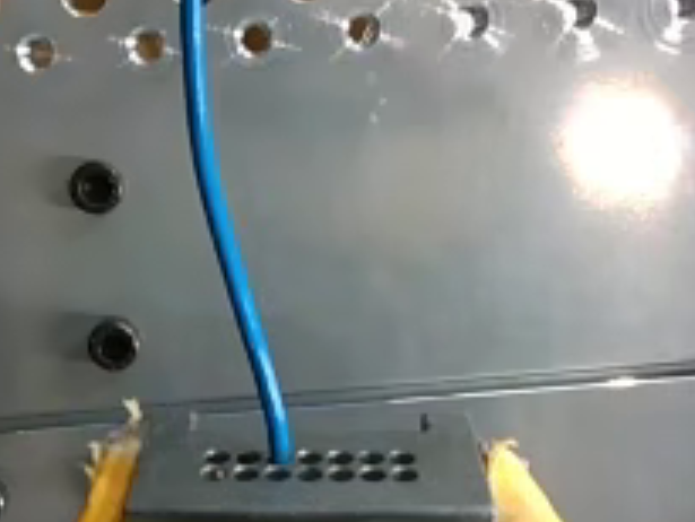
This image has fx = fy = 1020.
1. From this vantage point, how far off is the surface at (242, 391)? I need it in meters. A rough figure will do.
0.20 m.
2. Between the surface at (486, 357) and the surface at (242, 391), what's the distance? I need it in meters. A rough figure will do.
0.05 m.
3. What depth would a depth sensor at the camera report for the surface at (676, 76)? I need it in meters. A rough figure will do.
0.20 m.
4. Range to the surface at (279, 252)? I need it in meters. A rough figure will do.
0.20 m.
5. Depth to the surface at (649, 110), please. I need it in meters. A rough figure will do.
0.20 m.
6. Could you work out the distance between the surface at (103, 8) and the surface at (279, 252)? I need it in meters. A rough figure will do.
0.06 m.
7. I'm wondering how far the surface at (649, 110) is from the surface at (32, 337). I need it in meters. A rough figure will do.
0.13 m.
